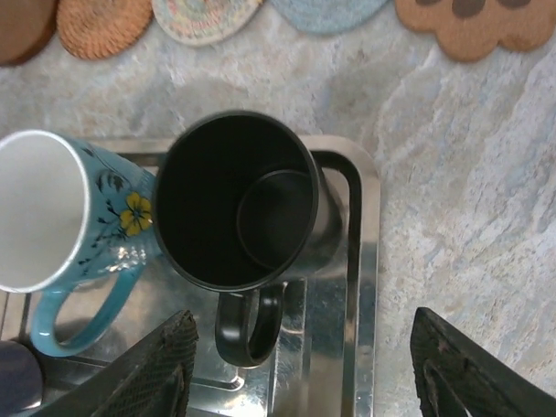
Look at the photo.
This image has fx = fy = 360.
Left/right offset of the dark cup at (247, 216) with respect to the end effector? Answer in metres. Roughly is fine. 0.04 m left.
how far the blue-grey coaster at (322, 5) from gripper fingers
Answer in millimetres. 246 mm.
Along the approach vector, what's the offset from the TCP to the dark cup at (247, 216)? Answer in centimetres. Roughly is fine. 15 cm.
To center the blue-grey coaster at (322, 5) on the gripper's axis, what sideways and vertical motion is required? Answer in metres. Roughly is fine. 0.01 m right, 0.09 m up.
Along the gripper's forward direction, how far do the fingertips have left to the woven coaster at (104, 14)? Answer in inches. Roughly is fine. 11 in.
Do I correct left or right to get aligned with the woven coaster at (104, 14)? Left.
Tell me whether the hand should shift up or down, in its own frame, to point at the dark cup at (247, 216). Down.
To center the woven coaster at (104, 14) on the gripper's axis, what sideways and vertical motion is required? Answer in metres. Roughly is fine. 0.18 m left, 0.08 m up.
